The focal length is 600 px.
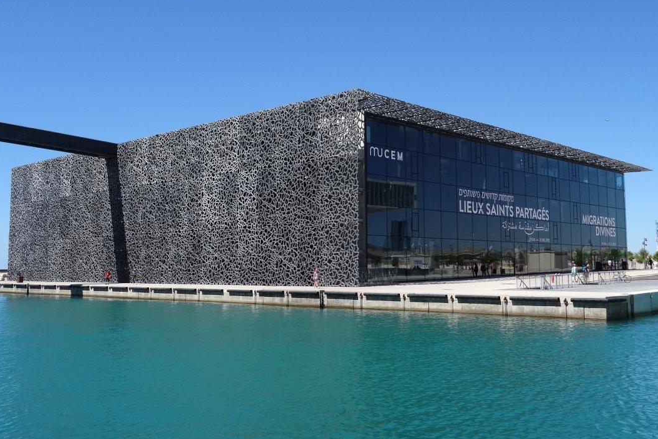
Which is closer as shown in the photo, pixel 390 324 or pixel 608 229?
pixel 390 324

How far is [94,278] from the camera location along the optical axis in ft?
180

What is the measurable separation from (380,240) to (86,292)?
963 inches

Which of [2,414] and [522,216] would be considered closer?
[2,414]

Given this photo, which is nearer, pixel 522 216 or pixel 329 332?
pixel 329 332

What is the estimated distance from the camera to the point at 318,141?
124 feet

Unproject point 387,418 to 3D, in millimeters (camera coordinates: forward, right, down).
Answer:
(11380, 1108, 3732)

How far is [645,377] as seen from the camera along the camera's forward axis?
14.0 meters

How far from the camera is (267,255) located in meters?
40.7

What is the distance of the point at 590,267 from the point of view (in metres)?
57.0

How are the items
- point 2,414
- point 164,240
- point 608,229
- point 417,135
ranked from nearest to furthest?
point 2,414, point 417,135, point 164,240, point 608,229

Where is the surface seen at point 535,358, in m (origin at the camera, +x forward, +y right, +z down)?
(16.17, 5.55, 3.73)

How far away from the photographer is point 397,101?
35.1 meters

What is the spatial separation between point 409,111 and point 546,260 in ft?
73.0

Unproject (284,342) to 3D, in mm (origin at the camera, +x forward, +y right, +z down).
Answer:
(20110, -1473, 4092)

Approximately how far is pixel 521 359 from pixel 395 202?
22901 millimetres

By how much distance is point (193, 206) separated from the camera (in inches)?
1812

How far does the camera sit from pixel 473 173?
149 ft

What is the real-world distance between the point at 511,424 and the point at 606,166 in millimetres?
55237

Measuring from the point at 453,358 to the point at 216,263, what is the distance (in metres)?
30.1

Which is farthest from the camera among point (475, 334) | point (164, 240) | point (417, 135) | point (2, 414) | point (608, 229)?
point (608, 229)

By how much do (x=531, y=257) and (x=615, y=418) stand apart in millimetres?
40667

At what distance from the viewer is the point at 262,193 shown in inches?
1617
